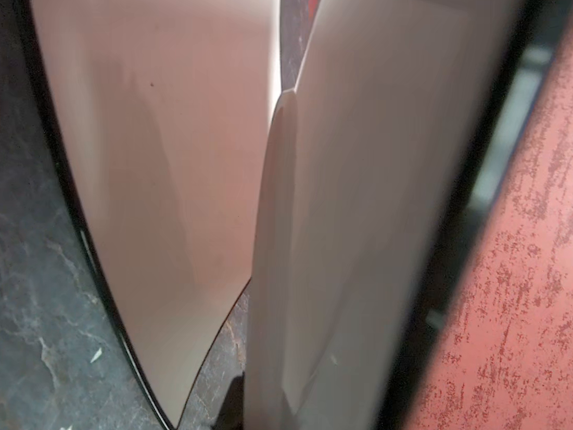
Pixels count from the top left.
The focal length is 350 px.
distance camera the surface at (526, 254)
Around 472 mm
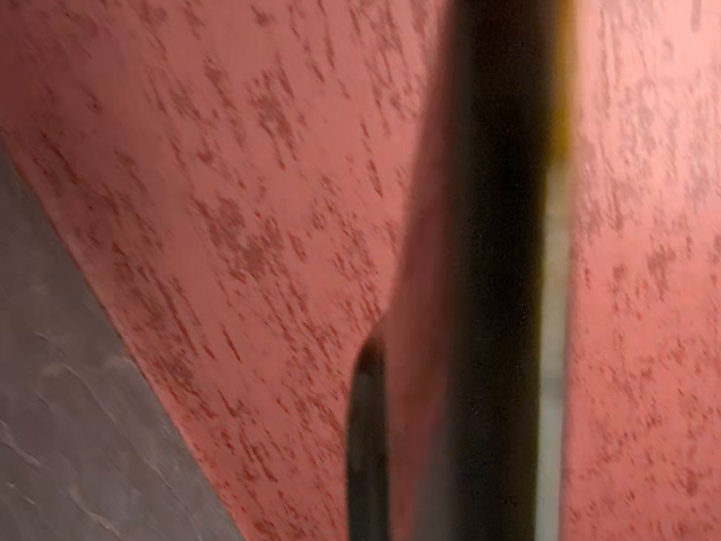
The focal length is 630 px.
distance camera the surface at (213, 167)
Around 468 mm
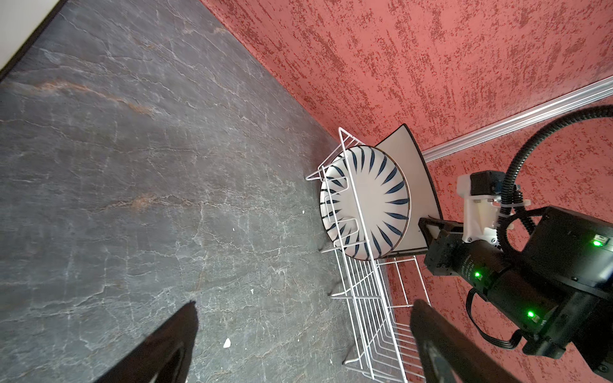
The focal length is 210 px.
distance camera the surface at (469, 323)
Around 613 mm
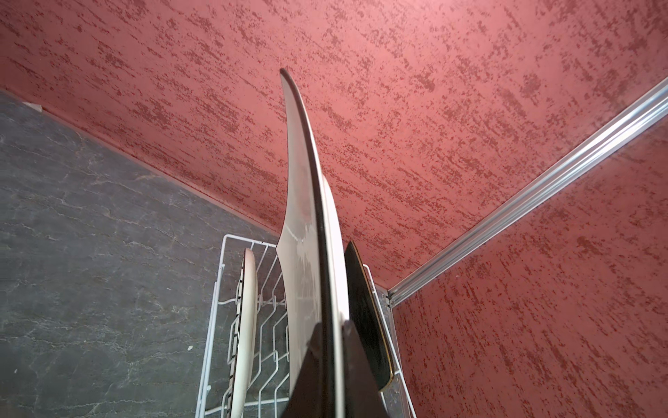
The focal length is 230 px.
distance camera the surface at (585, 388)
Around 355 mm
